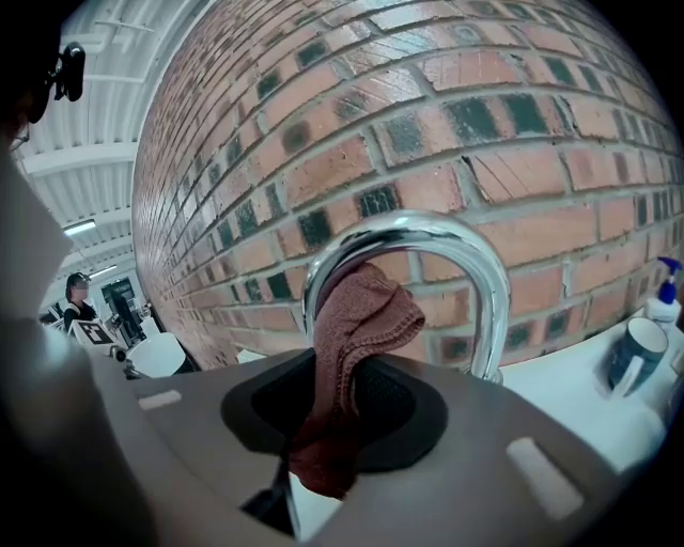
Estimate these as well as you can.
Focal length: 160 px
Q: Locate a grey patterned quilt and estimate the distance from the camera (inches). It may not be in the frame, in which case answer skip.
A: skip
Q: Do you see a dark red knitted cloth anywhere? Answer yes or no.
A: yes
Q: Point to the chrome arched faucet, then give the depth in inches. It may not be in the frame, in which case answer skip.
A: column 426, row 239, 2.9 inches
